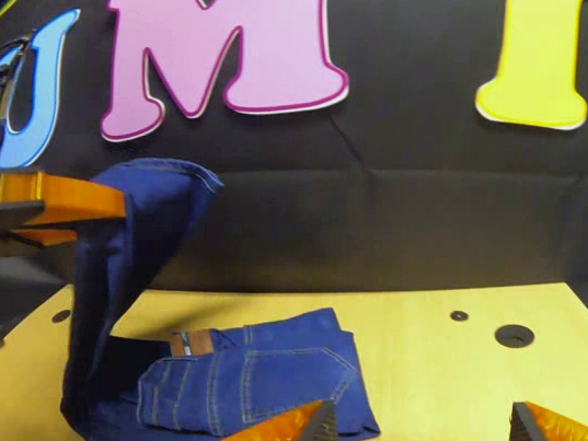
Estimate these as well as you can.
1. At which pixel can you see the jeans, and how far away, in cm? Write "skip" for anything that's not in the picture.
x=231, y=385, 33.2 centimeters
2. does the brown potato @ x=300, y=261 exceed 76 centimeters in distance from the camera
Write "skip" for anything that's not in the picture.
skip
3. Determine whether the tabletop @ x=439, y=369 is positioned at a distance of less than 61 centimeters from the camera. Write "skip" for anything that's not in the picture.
yes
